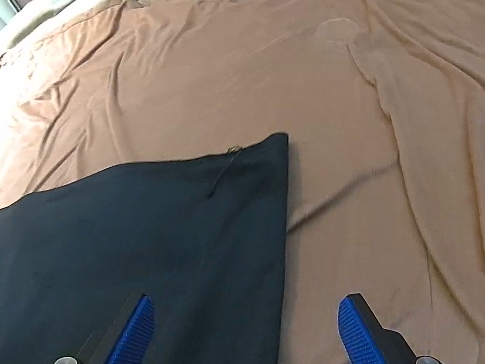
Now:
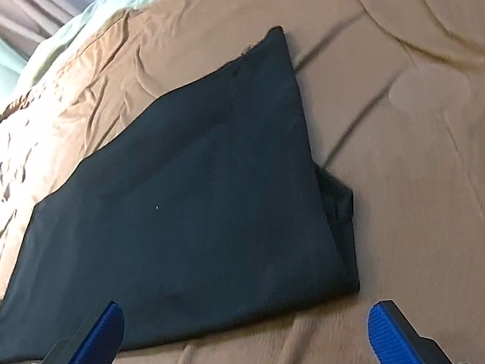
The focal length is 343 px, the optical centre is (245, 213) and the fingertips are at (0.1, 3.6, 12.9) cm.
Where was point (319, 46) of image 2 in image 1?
[327, 204]
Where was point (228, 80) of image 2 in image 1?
[200, 200]
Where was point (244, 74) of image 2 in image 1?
[221, 200]
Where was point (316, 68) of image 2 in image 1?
[314, 235]
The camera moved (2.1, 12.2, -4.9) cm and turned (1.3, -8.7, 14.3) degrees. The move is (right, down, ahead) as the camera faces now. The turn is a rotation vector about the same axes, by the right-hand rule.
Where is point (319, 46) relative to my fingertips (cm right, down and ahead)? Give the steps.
Same point in image 1: (327, 204)
Lens distortion: too large to triangulate
Depth ≈ 27.9 cm
Right of the camera ≈ 6.6 cm
Down from the camera ≈ -15.0 cm
From the fingertips = (right, down, depth) − fingertips = (6.6, -15.0, 27.9) − (0.1, 3.6, 12.9) = (6.5, -18.6, 15.0) cm
Would closing now pinch that exact spot? no
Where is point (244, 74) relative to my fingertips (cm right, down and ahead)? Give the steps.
Same point in image 1: (221, 200)
Lens distortion: small
Without the rotation = (221, 200) rotated by (-1.3, 8.7, -14.3) degrees = (271, 208)
Shift in y = 208 − 74 = 134 px
Pixels from centre = 208 − 213 = -5 px
Depth = (focal length × move down − pixels from centre × move ahead) ÷ shift = (343 × 12.2 − (-5) × (-4.9)) ÷ 134 = (4184.6 − 24.5) ÷ 134 = 4160.1 ÷ 134 = 31.0 cm
Right of the camera ≈ -0.2 cm
Down from the camera ≈ -13.3 cm
From the fingertips = (right, down, depth) − fingertips = (-0.2, -13.3, 31.0) − (0.1, 3.6, 12.9) = (-0.3, -16.9, 18.1) cm
Would closing now pinch that exact spot? no
